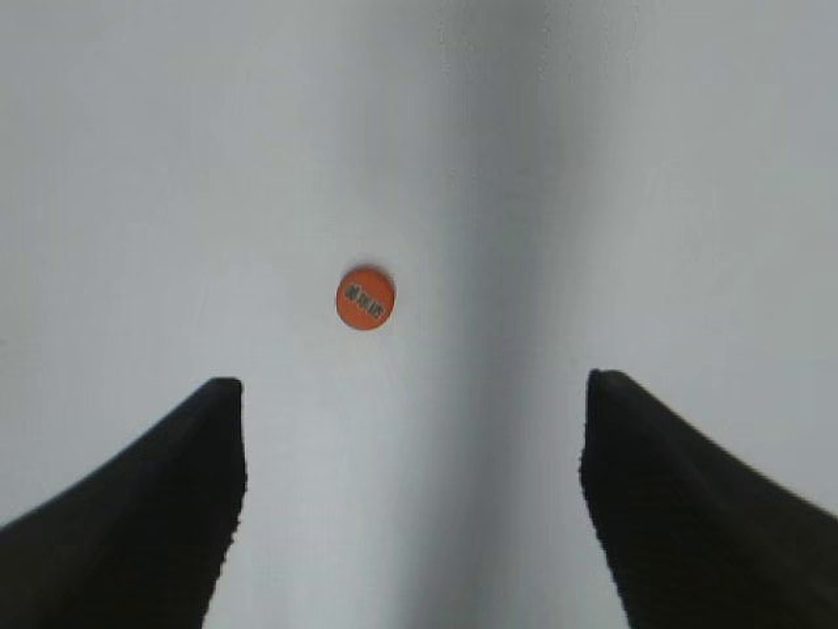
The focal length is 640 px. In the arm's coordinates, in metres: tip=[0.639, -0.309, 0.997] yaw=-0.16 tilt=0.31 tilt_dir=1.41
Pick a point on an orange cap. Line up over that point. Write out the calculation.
Orange cap: pixel (364, 291)
Spot straight below the gripper: (408, 291)
Error right in the image: about -0.021 m
Error up in the image: about 0.001 m
Image right, in the arm's axes = (cos(yaw), sin(yaw)) = (cos(-0.16), sin(-0.16)) = (0.987, -0.159)
Image up, in the arm's axes = (-sin(yaw), cos(yaw)) = (0.159, 0.987)
Move = error right * image right + error up * image up = -0.021 * (0.987, -0.159) + 0.001 * (0.159, 0.987) = (-0.021, 0.004) m
Target = tip + move = (0.639, -0.309) + (-0.021, 0.004) = (0.618, -0.305) m
Distance to move = sqrt((-0.021)^2 + 0.004^2) = 0.021 m
Lined up to begin with (within 0.02 m)? 0.021 >= 0.02, so no
